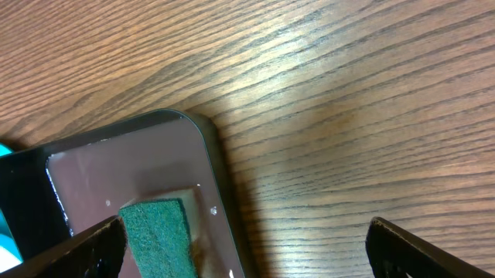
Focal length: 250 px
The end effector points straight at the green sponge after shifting 67 mm left and 70 mm down.
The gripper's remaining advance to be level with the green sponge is 56 mm.
